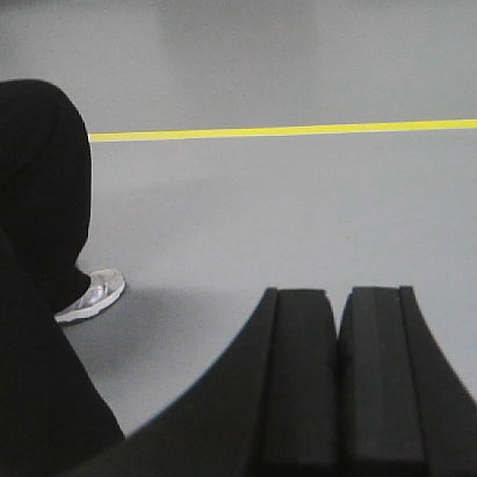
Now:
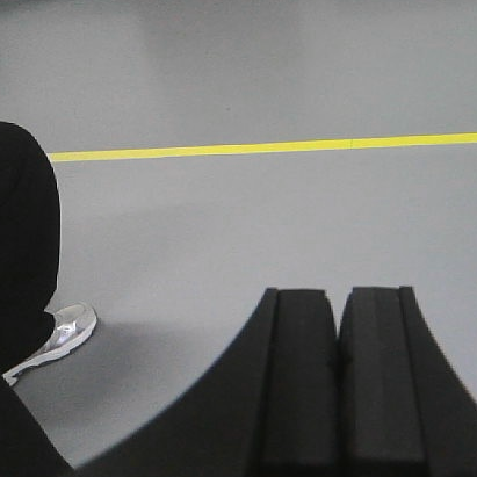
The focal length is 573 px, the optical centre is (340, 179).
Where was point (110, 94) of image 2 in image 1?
[131, 81]
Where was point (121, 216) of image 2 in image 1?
[144, 193]
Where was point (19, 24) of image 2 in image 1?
[40, 16]
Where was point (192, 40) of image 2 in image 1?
[208, 31]
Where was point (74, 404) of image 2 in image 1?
[105, 358]
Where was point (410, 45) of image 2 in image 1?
[419, 37]
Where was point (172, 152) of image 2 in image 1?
[191, 135]
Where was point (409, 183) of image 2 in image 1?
[417, 165]
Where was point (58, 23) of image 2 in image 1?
[78, 15]
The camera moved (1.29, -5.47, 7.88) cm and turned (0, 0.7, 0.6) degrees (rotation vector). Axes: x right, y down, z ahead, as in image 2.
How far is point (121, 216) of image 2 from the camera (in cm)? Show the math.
Same point in image 1: (144, 193)
Lens distortion: small
Corrected for the turn = (144, 193) rotated by (0, -0.7, -0.6) degrees = (136, 195)
Parallax in y = 195 - 216 = -21 px
Pixels from centre = 195 - 179 = 16 px
Depth = (focal length · move down - pixels from centre · move ahead) / parallax = (573 · (-5.47) - 16 · 7.88) / (-21) = (-3134.31 - 126.08) / (-21) = -3260.39 / (-21) = 155.3 cm
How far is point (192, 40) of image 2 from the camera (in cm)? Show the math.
Same point in image 1: (208, 31)
Lens distortion: small
Corrected for the turn = (208, 31) rotated by (0, -0.7, -0.6) degrees = (199, 32)
Parallax in y = 32 - 40 = -8 px, too small to triangulate
Estimated depth ≈ 256.3 cm
